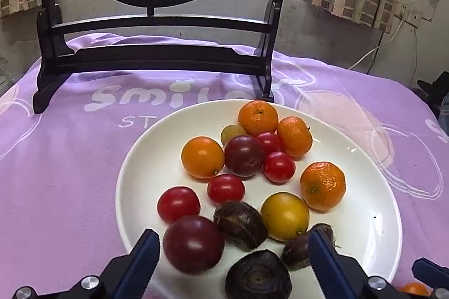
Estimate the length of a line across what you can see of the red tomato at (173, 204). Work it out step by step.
True size ≈ 3.2 cm
Opposite edges: (157, 210), (197, 197)
Apparent size = √((197 − 157)² + (210 − 197)²) = 42 px
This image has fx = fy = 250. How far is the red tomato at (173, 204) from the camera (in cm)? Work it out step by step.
Depth = focal length × true size / apparent size = 250 × 3.2 / 42 = 19.0 cm
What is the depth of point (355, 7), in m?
0.62
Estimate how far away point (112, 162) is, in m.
0.23
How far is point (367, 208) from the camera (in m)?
0.23
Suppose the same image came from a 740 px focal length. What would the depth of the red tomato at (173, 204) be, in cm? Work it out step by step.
Depth = focal length × true size / apparent size = 740 × 3.2 / 42 = 56.4 cm
